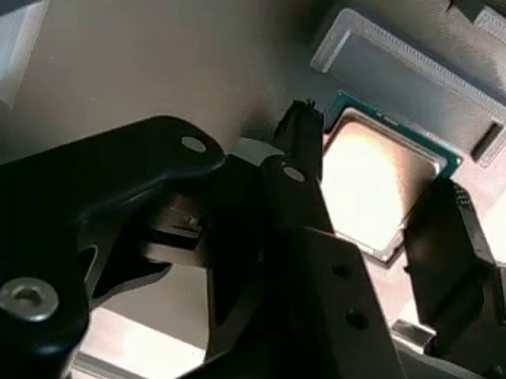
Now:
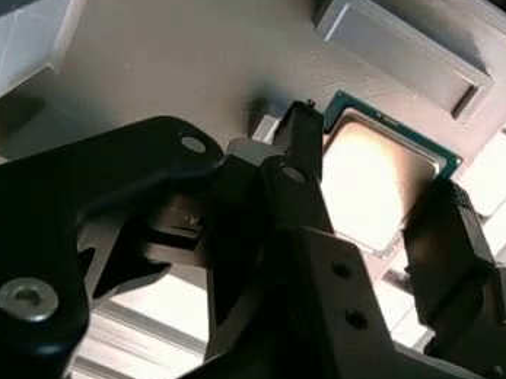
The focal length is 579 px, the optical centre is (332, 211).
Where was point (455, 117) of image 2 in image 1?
[476, 159]
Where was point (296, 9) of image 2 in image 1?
[289, 36]
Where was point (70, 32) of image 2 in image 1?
[25, 60]
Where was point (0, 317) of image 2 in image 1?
on the gripper
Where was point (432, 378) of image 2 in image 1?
on the gripper
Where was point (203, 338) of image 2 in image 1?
out of view
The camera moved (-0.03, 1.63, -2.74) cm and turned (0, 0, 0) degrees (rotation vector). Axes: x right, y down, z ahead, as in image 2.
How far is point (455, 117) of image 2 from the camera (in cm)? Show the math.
In image 1: (476, 159)
Lens distortion: small
Without the rotation = (476, 159) rotated by (0, 0, 0) degrees = (476, 159)
Disparity in y = 159 − 117 = 42 px
Pixels from centre = 159 − 211 = -52 px
Depth = (focal length × move down − pixels from centre × move ahead) / disparity = (579 × 1.63 − (-52) × (-2.74)) / 42 = (943.77 − 142.48) / 42 = 801.29 / 42 = 19.1 cm
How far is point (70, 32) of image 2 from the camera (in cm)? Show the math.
In image 1: (25, 60)
Lens distortion: small
Without the rotation = (25, 60) rotated by (0, 0, 0) degrees = (25, 60)
Disparity in x = 25 − 70 = -45 px
Pixels from centre = 25 − 332 = -307 px
Depth = (focal length × move right − pixels from centre × move ahead) / disparity = (579 × (-0.03) − (-307) × (-2.74)) / (-45) = (-17.37 − 841.18) / (-45) = -858.55 / (-45) = 19.1 cm
